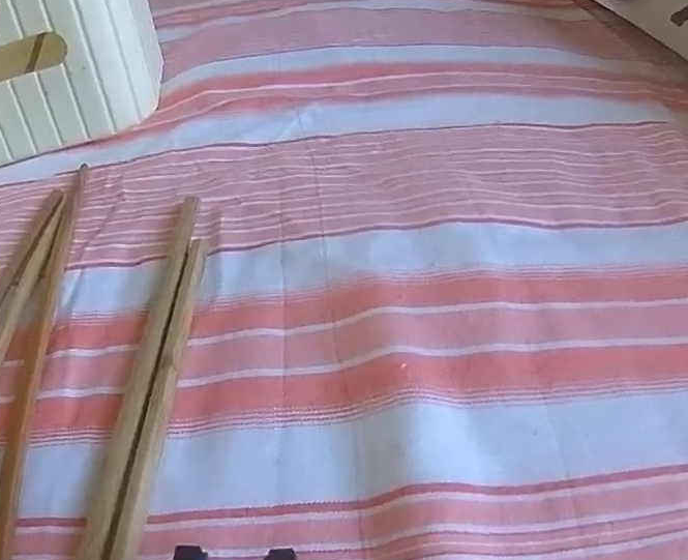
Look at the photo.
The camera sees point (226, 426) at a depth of 170 mm.
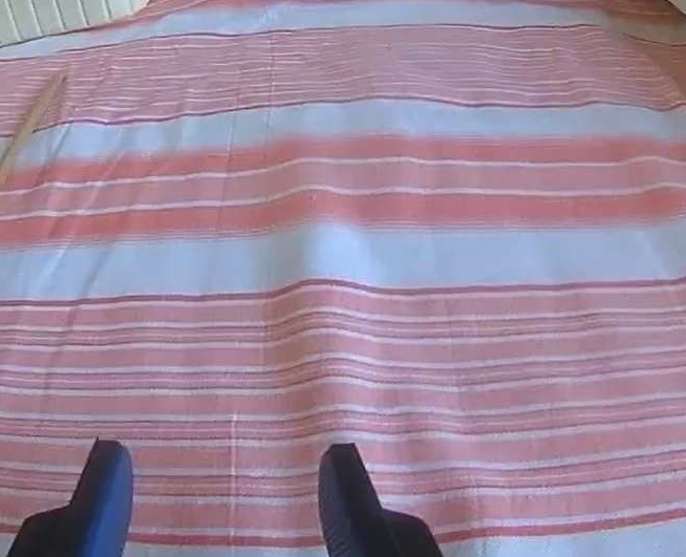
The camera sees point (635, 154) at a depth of 253 mm.
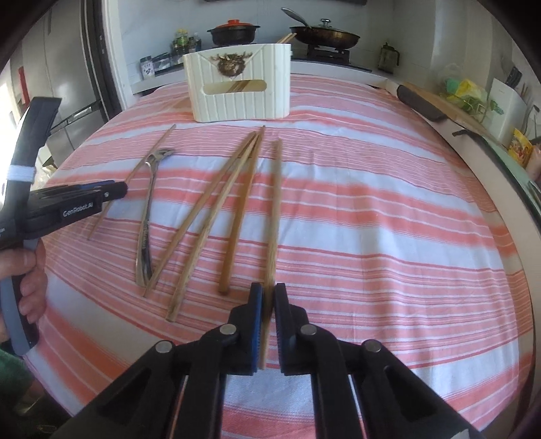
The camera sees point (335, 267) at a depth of 137 mm.
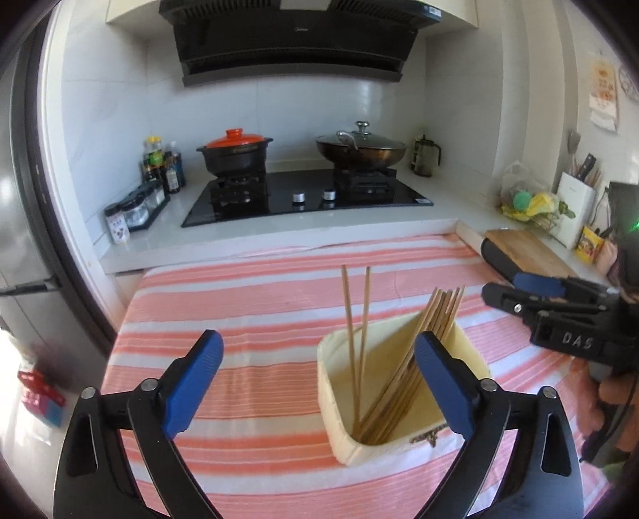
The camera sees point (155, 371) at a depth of 306 mm.
